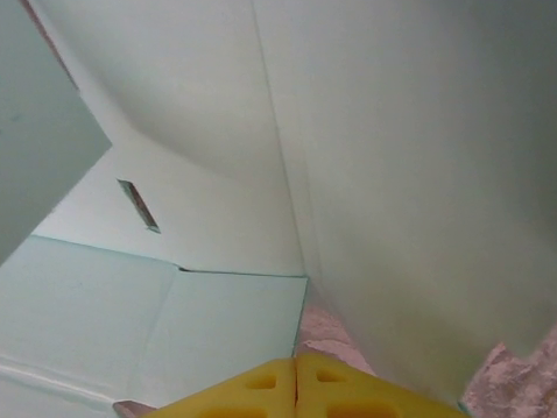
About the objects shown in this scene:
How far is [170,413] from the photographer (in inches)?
2.73

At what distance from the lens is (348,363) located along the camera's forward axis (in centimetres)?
20.0

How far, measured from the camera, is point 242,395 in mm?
74

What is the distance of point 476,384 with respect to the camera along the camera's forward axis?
0.197m

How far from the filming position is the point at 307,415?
6.7 cm
